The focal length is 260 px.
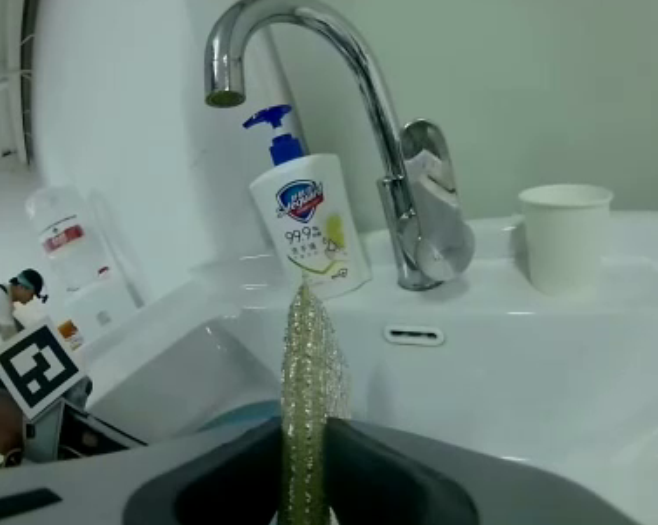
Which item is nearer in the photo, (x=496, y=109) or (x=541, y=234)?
(x=541, y=234)

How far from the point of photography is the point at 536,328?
16.5cm

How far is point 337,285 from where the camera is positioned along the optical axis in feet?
0.89

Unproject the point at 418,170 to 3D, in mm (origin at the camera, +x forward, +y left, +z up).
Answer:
(152, -53, 56)

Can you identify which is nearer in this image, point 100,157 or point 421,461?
point 421,461

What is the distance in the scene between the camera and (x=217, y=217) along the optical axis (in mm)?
467

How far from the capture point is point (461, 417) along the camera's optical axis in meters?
0.20

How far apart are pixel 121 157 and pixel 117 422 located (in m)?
0.71

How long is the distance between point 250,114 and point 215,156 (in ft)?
0.31

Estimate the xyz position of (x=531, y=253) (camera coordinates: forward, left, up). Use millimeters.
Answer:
(185, -162, 10)

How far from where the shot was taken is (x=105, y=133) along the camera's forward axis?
613 mm

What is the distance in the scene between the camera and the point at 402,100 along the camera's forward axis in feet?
1.21

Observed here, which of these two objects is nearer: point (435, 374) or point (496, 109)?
point (435, 374)

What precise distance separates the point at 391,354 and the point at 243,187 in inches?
13.11

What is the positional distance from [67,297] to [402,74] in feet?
4.56

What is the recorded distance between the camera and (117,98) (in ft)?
1.67

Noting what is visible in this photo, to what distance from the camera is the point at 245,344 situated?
13.75 inches

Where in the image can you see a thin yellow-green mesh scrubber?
[308,400]
